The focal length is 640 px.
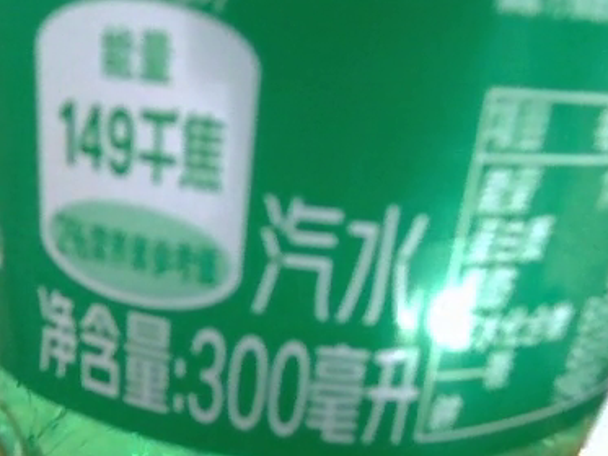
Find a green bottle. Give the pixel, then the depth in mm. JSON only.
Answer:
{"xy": [258, 173], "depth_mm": 47}

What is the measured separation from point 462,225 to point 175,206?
0.072 ft

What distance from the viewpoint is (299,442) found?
5.3 cm

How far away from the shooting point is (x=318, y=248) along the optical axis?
0.05 m

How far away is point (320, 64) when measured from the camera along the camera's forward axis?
4.5 centimetres

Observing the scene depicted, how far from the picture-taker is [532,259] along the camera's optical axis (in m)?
0.05

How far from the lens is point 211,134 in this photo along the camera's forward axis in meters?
0.05

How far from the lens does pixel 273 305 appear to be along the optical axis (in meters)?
0.05

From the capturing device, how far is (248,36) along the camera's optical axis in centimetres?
4.5

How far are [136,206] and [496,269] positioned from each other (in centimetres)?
2.9

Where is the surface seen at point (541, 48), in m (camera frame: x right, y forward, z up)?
(0.017, 0.048, 0.013)

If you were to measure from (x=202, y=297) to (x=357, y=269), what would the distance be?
0.01m

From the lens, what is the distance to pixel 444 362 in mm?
54

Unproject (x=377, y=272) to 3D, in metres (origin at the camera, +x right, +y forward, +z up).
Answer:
(0.005, 0.050, -0.003)
